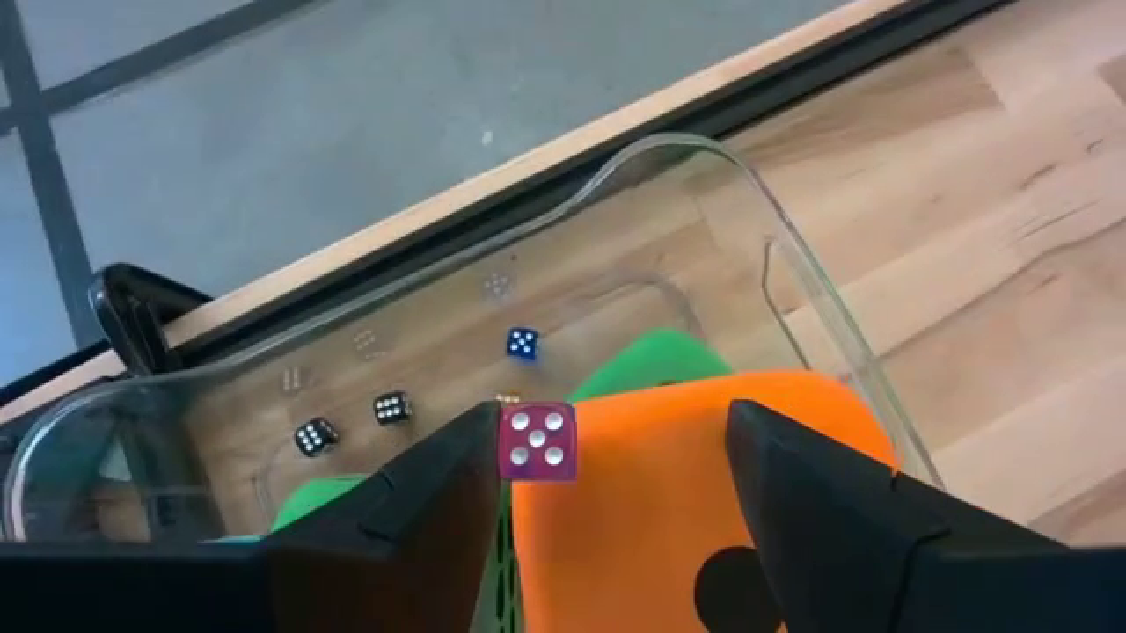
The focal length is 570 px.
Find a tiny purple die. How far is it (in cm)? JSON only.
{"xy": [537, 438], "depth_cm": 9.7}
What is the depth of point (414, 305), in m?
0.289
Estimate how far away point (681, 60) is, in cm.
123.5
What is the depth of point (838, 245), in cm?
28.7
